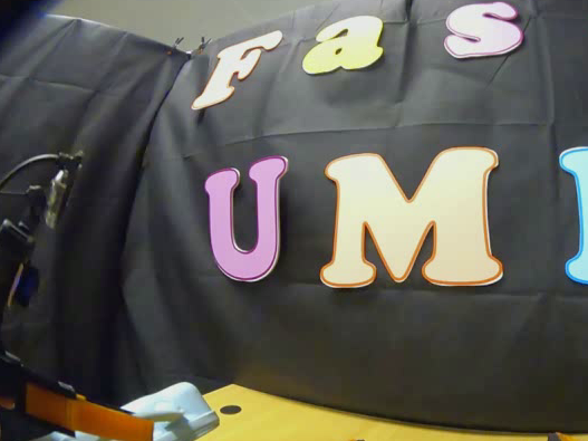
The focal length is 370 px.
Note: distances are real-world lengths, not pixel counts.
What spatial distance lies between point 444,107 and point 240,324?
0.729 meters

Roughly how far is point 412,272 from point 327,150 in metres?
0.364

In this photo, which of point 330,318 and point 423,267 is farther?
point 330,318

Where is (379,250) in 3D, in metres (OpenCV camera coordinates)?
(0.169, 0.067, 0.682)

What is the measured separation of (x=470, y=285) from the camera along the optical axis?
0.577 meters

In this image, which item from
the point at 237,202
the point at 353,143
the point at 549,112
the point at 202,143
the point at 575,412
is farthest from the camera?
the point at 202,143

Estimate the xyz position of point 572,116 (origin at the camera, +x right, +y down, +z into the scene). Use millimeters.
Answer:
(515, -276, 532)

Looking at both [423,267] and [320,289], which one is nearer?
[423,267]

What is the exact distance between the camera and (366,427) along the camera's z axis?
1.983 ft

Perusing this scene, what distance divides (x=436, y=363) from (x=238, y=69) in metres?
1.105

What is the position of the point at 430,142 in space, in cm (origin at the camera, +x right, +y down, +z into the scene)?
(26.1, -18.8, 67.7)

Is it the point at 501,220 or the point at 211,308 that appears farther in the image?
the point at 211,308

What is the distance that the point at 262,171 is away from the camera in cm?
85.6

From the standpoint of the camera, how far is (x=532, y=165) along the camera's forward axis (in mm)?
560

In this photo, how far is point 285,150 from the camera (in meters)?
0.858

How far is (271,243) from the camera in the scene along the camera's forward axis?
80.6 centimetres

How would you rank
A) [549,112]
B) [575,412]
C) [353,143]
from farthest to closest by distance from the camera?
[353,143] → [549,112] → [575,412]

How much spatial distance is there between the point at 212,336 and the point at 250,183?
44.9 cm

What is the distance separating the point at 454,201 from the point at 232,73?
0.871m

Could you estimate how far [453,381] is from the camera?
563mm

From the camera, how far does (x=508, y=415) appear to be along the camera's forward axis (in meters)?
0.489

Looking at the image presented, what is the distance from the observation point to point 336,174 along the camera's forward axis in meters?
0.765

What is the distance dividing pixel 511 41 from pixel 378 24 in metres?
0.362
